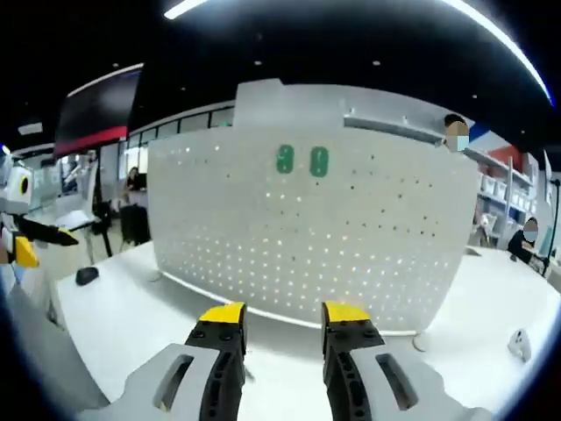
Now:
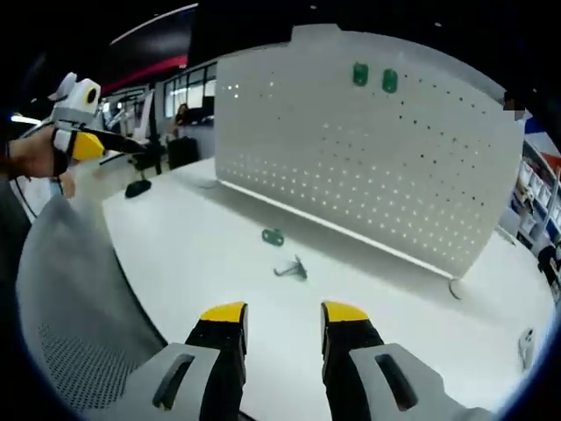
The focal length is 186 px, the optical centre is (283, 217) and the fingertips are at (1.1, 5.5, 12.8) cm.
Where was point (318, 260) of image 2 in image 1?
[267, 359]
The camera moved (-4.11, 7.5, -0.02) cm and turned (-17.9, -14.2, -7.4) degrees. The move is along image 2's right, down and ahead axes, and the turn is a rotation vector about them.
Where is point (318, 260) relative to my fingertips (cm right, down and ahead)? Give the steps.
Same point in image 1: (267, 359)
Lens distortion: too large to triangulate
Estimated depth ~ 30.7 cm
Right of the camera ~ 5.9 cm
Down from the camera ~ 7.5 cm
Offset = (right, down, depth) - fingertips = (5.9, 7.5, 30.7) - (1.1, 5.5, 12.8) = (4.8, 2.0, 17.9) cm
Is that point where the fingertips would close? no
